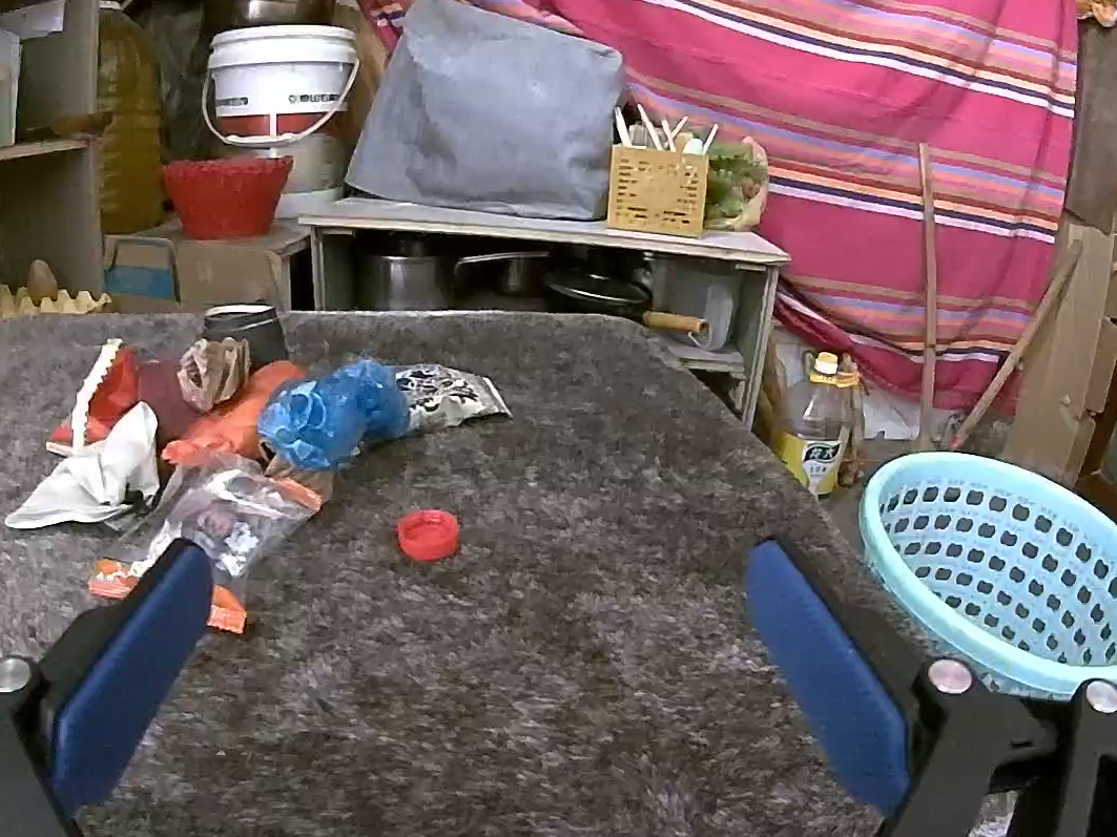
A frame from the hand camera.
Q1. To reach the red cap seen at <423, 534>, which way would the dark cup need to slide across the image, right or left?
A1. Right

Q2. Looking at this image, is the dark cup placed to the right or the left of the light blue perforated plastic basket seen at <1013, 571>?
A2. Left

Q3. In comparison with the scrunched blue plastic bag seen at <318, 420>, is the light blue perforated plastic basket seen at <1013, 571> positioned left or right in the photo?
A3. Right

